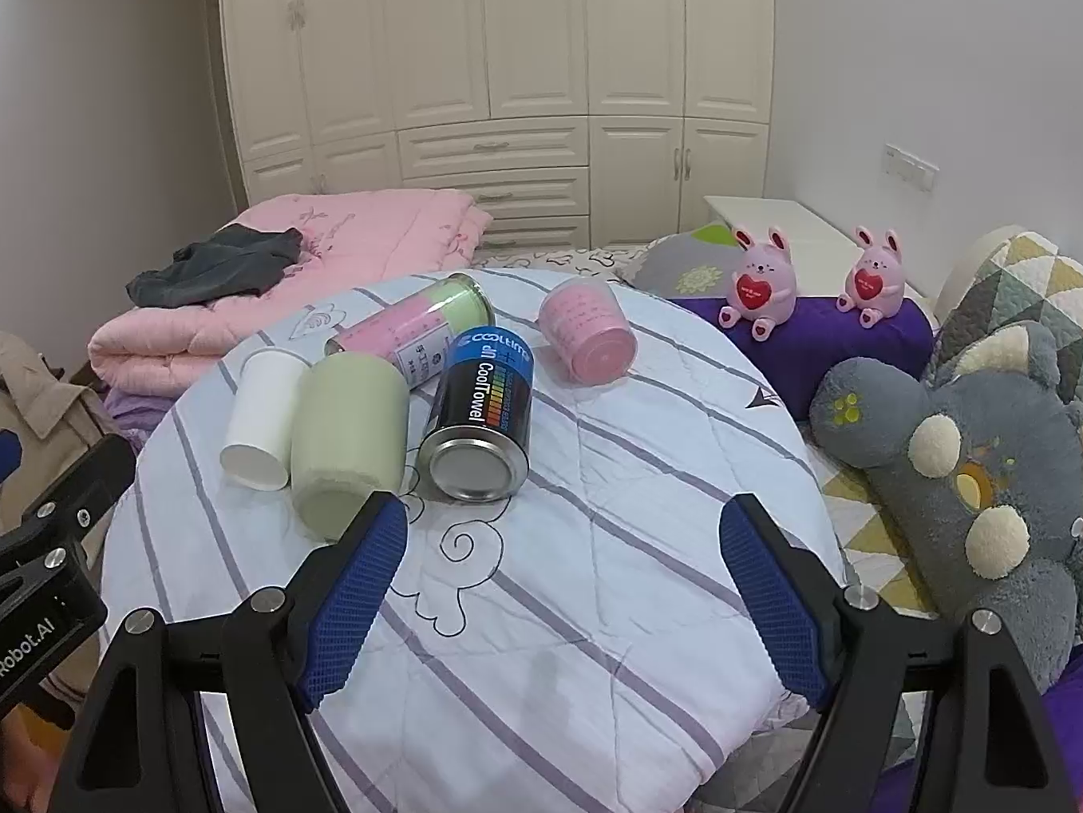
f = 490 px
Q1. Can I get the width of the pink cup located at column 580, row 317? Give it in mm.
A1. 58 millimetres

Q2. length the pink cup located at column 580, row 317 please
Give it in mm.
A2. 88 millimetres

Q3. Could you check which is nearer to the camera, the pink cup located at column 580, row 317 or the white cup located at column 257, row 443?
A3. The white cup

